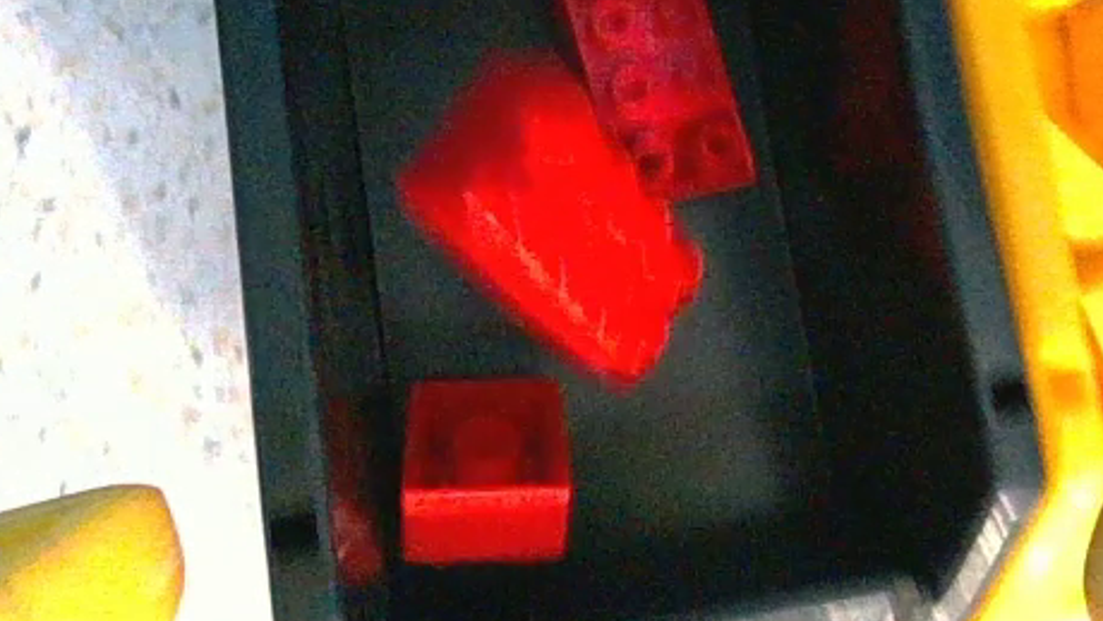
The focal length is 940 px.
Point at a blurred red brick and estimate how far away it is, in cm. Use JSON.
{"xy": [550, 219], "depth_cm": 17.4}
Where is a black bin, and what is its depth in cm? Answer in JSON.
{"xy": [233, 106], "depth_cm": 14.0}
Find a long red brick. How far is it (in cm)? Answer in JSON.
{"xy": [653, 58], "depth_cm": 20.6}
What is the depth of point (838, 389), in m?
0.206
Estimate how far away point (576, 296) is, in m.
0.175
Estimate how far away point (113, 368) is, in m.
0.206
